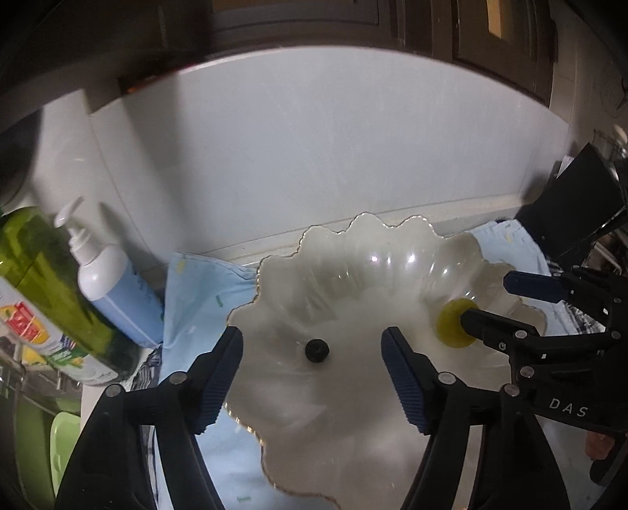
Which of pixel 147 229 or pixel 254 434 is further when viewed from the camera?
pixel 147 229

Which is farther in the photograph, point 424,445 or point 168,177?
point 168,177

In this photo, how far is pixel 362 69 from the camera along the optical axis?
162 millimetres

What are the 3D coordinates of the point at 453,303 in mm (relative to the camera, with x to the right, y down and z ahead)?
(127, 43, 193)

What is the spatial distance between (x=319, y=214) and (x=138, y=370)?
0.274 m

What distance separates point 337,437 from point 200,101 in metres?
0.287

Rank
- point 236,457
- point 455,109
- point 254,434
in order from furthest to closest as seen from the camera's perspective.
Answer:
point 455,109 → point 236,457 → point 254,434

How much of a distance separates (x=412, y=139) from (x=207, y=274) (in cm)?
26.0

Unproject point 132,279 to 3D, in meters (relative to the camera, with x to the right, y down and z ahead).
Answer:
(-0.169, 0.020, 0.179)

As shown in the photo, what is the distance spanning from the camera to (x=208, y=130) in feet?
0.549

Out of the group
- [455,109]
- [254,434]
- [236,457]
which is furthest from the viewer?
[455,109]

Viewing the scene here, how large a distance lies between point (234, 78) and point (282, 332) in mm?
220

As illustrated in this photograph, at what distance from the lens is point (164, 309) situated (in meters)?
0.228

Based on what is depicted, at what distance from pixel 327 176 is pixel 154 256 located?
0.673 ft

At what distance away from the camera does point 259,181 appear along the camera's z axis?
0.215m

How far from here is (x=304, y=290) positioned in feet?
0.782

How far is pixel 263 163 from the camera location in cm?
20.3

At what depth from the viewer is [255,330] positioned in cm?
18.9

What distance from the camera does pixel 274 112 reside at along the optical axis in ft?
0.573

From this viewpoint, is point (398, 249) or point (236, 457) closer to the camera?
point (236, 457)

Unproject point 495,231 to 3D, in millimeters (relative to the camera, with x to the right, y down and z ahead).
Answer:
(282, -40, 299)

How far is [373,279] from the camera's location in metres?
0.261

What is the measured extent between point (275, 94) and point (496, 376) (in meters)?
0.316
